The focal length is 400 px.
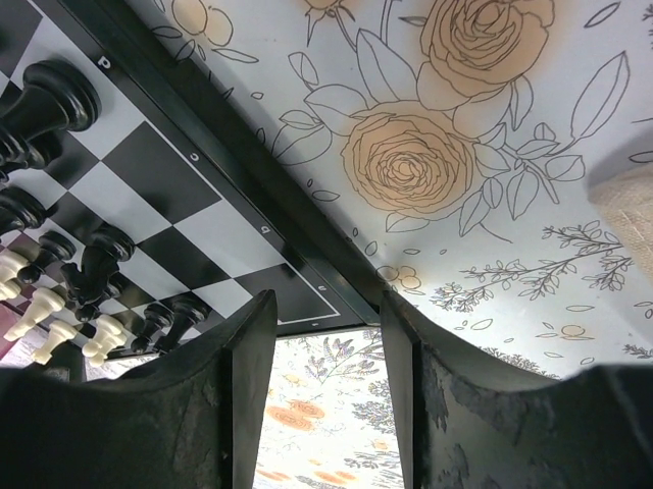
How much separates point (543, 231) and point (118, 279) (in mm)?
187

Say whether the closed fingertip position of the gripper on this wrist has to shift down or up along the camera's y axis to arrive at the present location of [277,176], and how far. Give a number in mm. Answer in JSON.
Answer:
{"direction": "up", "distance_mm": 42}

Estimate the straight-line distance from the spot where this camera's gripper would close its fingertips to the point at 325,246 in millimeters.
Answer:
22

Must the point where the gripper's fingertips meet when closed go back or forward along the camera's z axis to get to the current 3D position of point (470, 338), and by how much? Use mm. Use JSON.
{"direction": "forward", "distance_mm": 23}

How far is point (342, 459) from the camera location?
14.98 inches

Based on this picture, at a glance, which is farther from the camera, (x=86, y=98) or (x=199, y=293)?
(x=199, y=293)

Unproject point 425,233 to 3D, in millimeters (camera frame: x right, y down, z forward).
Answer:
(32, -5, 136)

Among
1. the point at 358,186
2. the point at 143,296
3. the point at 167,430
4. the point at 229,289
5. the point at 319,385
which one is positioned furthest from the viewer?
the point at 319,385

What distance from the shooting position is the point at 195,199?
133 millimetres

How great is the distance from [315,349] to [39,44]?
17.8 centimetres

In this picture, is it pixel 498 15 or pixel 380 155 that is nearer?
pixel 498 15

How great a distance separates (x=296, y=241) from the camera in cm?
13.5

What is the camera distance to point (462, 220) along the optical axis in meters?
0.13

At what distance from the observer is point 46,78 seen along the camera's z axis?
0.341 feet

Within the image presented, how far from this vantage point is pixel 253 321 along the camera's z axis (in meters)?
0.11

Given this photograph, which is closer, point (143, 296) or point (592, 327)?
point (592, 327)

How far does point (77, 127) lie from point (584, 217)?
14.7 cm

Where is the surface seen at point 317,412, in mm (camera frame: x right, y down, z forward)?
(-10, 123, 301)

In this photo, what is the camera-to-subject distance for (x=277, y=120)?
0.12 metres

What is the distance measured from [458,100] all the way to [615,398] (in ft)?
0.27

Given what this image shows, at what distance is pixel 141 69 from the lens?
0.10 metres

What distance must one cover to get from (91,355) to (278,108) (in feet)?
0.79

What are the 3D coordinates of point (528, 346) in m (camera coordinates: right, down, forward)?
(0.081, 0.040, 0.163)

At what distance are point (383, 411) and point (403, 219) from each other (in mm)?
172

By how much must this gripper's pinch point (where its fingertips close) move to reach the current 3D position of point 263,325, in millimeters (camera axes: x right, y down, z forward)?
(-19, 5, -23)

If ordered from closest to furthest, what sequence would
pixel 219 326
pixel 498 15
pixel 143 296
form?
1. pixel 498 15
2. pixel 219 326
3. pixel 143 296

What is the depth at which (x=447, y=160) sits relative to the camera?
0.11m
